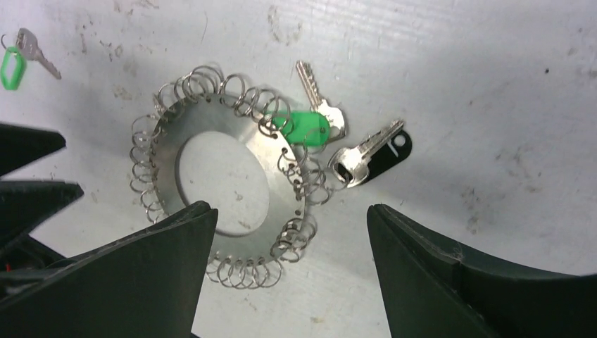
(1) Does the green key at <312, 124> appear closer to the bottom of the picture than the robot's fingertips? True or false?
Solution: False.
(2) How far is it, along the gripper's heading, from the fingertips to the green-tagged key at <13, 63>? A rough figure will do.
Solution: About 0.18 m.
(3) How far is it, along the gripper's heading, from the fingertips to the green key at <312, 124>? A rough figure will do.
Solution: About 0.06 m.
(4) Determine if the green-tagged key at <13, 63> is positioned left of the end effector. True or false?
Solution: True.
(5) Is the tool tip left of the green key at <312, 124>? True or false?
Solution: True.
